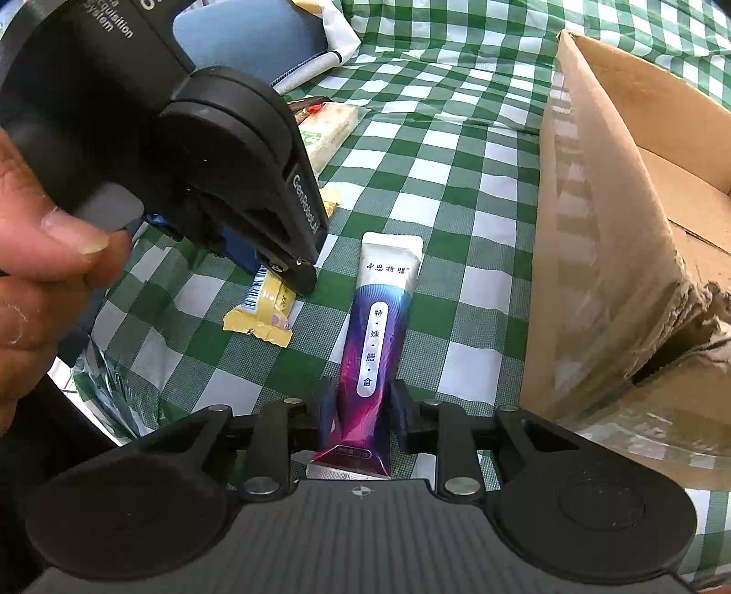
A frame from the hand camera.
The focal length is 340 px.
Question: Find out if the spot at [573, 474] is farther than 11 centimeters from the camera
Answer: No

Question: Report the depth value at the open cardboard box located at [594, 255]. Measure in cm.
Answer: 10.3 centimeters

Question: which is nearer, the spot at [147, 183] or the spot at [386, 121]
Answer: The spot at [147, 183]

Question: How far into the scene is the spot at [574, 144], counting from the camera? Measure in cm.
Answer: 14.1 centimeters

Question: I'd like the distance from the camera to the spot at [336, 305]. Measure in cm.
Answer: 20.5 centimeters

